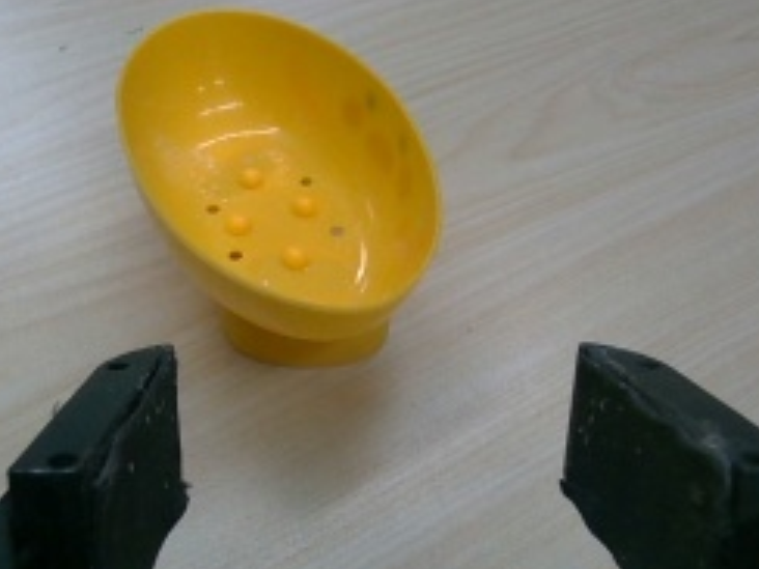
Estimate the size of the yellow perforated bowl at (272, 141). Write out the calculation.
True size ≈ 11.6 cm
Edge pixels: (198, 14), (379, 343)
Size in pixels = √((379 − 198)² + (343 − 14)²) = 376 px
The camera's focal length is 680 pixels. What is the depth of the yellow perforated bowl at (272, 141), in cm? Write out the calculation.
Distance from the camera = focal length × true size / size in pixels = 680 × 11.6 / 376 = 21.0 cm
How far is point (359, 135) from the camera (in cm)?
20.7
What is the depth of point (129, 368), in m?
0.093
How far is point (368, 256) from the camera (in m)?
0.197
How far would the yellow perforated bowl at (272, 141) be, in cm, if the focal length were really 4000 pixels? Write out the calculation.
Distance from the camera = focal length × true size / size in pixels = 4000 × 11.6 / 376 = 123.4 cm
